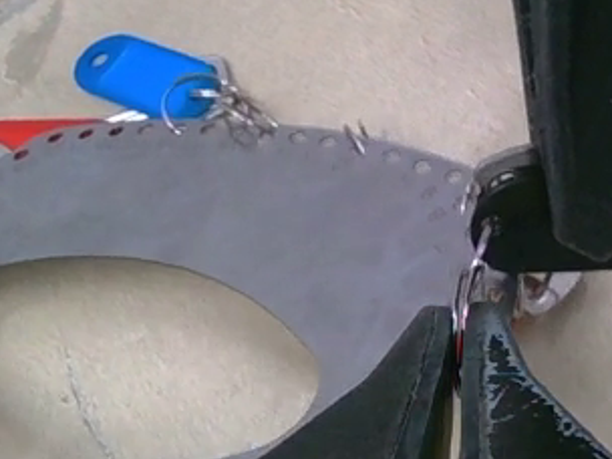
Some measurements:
[INFO] closer: pixel (604, 81) or pixel (194, 51): pixel (604, 81)
[INFO] lens-to-red tag at (25, 133) distance: 26.0cm
[INFO] distance camera to the blue tag at (141, 73): 26.4cm
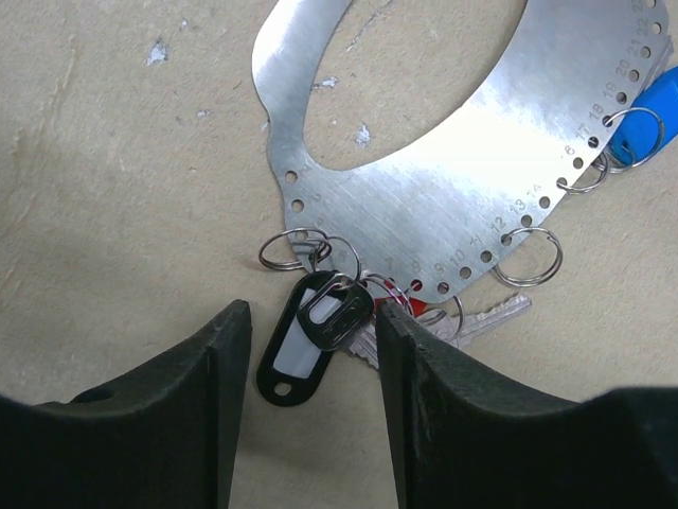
[INFO] closer: the silver key at (496, 312) or pixel (139, 263): pixel (139, 263)
[INFO] lens-to-blue tag at (661, 101) distance: 17.8cm
[INFO] distance camera to the black tag at (300, 350): 15.2cm
